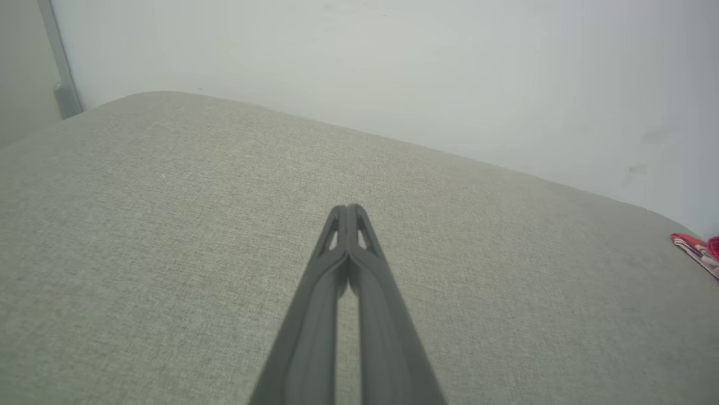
Of the two, the spot at pixel (419, 173) and the spot at pixel (350, 104), which one is farther back? spot at pixel (350, 104)
Of the two, the spot at pixel (454, 36) and the spot at pixel (187, 176), which one is farther back? spot at pixel (454, 36)
Of the two, the spot at pixel (322, 86) and the spot at pixel (637, 312), which one is farther back? spot at pixel (322, 86)
How far off is the spot at pixel (614, 215) from whoever took this picture? (in mm) 433
Can you measure the spot at pixel (322, 86) to the spot at pixel (454, 36)? (in mm) 304
How far is the spot at pixel (187, 176) away from the spot at pixel (350, 104)? (in mm) 457
